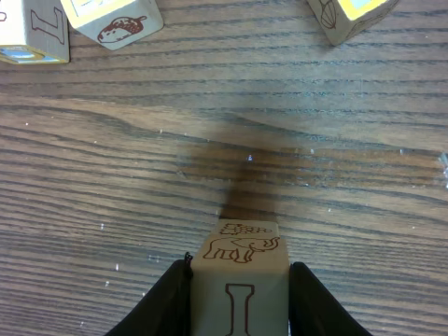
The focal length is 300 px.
- In the frame, is the yellow-faced cube at 347,17 right or left of the jaws?
= right
- Is the direct distance between the pale wooden cube at 115,21 and the gripper's fingertips over 7.4 inches? Write 1 for yes and 0 for no.
= 0
- Gripper should back off from the yellow-faced cube at 347,17. Down or up in the image?
= down
- Would the fingertips end up beyond the yellow-faced cube at 347,17 if the gripper moved forward exactly 1 inch? Write 1 for yes and 0 for no.
= 0
